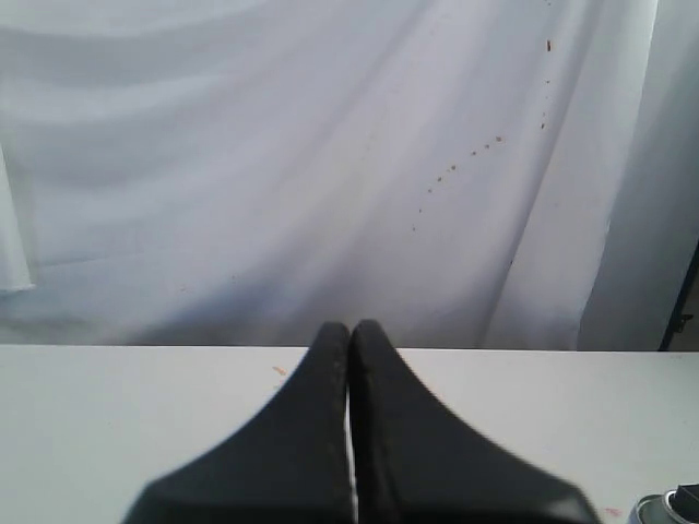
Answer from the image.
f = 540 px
<question>How much distance separates the camera from pixel (617, 222)?
a. 98.4 cm b. 160.0 cm c. 37.2 cm d. 60.5 cm</question>
<answer>a. 98.4 cm</answer>
<question>What depth would a depth sensor at the camera report for pixel (600, 96)?
a. 231.6 cm b. 383.9 cm c. 139.8 cm d. 84.3 cm</question>
<answer>d. 84.3 cm</answer>
<question>Next, the distance between pixel (600, 96) and pixel (236, 378).
a. 143.3 cm b. 68.4 cm</question>
<answer>b. 68.4 cm</answer>
<question>If I'm looking through this camera, how far away is pixel (609, 295)?
a. 50.8 cm b. 24.6 cm c. 104.8 cm d. 216.3 cm</question>
<answer>c. 104.8 cm</answer>
<question>Say the depth of pixel (531, 100).
a. 23.5 cm b. 36.2 cm c. 85.5 cm d. 55.6 cm</question>
<answer>c. 85.5 cm</answer>
<question>Let me know the depth of pixel (241, 52).
a. 15.8 cm b. 26.5 cm c. 44.5 cm d. 74.8 cm</question>
<answer>d. 74.8 cm</answer>
